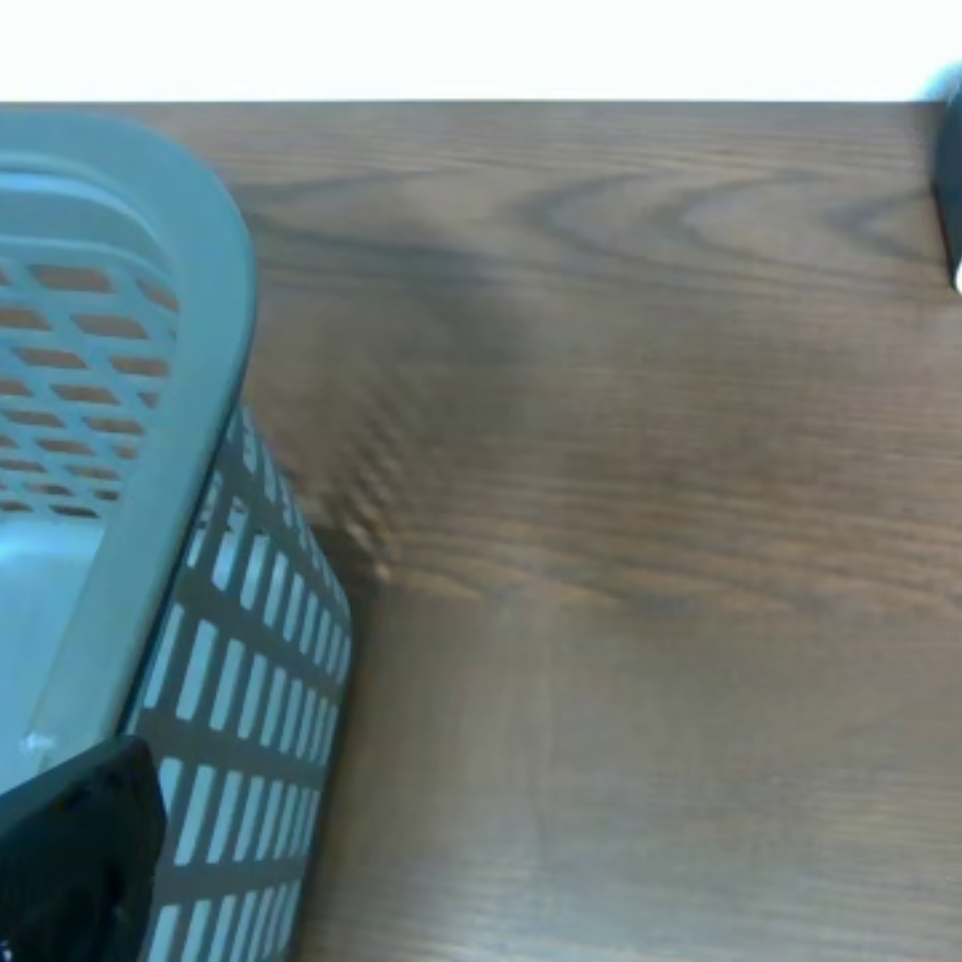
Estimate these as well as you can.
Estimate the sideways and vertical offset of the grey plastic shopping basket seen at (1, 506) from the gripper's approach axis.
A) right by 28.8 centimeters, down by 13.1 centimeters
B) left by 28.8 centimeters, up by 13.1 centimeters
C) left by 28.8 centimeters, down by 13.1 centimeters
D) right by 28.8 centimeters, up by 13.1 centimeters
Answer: C
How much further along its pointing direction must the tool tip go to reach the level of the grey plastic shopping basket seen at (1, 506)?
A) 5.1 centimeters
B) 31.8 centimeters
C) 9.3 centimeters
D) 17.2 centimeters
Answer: B
